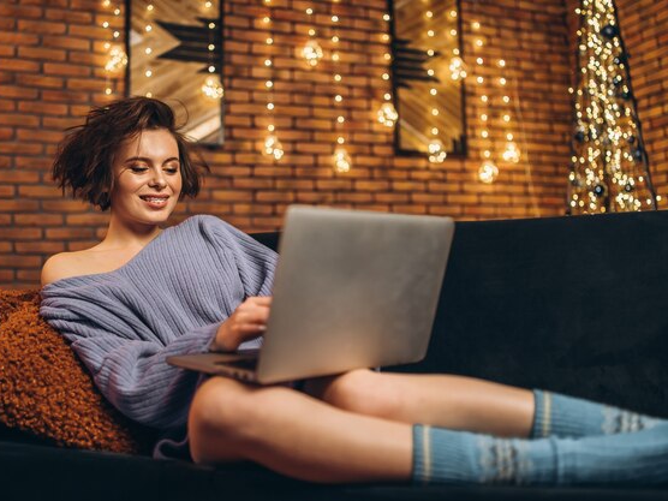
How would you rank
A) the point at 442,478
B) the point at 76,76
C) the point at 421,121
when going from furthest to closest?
the point at 421,121 → the point at 76,76 → the point at 442,478

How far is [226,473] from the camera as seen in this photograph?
1.13m

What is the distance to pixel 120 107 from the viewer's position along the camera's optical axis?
196 cm

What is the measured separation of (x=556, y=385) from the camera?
64.6 inches

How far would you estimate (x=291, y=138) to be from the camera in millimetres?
4371

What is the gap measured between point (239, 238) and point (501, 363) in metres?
0.73

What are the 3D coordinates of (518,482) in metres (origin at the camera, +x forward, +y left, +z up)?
(1.00, -0.26, -0.32)

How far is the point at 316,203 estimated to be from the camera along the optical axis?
172 inches

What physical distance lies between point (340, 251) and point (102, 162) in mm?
1150

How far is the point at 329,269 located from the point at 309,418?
0.81ft

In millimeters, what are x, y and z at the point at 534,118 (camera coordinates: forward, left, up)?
(5042, -1404, 927)

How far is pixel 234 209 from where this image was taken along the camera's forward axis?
4218mm

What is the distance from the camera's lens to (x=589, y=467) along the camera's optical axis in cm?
99

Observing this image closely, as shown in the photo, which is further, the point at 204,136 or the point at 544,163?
the point at 544,163

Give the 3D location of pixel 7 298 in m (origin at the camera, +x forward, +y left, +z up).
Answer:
(1.92, 0.86, -0.13)

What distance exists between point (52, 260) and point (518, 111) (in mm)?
3888

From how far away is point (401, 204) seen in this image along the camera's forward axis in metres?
4.58

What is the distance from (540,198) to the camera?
5.00 meters

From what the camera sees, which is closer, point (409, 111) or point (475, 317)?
point (475, 317)

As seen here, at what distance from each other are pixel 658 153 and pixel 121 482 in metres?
4.13

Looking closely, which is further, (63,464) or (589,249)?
(589,249)

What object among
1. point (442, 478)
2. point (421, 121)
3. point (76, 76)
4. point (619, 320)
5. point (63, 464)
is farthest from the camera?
point (421, 121)

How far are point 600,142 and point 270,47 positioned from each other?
1979 millimetres
